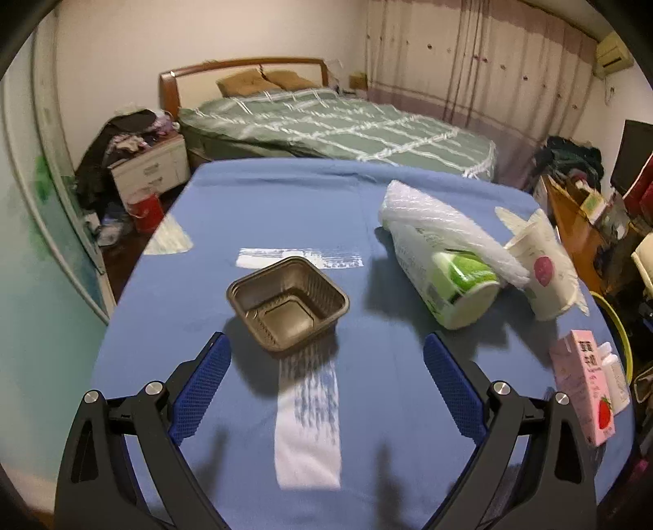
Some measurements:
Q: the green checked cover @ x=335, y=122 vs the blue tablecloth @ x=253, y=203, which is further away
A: the green checked cover
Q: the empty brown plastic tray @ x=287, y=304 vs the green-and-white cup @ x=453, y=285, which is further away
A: the empty brown plastic tray
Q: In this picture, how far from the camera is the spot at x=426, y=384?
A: roughly 15.6 centimeters
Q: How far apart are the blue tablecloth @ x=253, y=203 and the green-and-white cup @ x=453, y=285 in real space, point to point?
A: roughly 23.9 centimeters
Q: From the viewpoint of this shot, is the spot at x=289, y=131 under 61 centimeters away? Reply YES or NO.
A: NO
